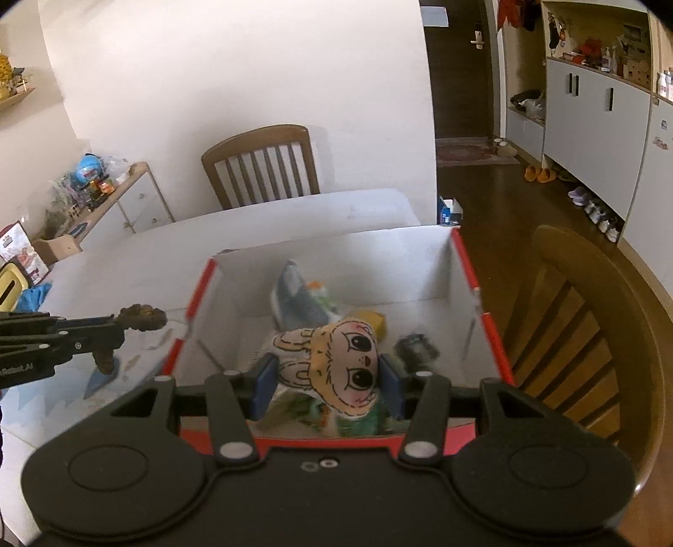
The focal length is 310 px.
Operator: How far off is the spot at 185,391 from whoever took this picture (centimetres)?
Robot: The depth is 8.7 cm.
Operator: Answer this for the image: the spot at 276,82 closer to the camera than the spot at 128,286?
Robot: no
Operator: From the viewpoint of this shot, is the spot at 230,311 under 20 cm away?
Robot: no
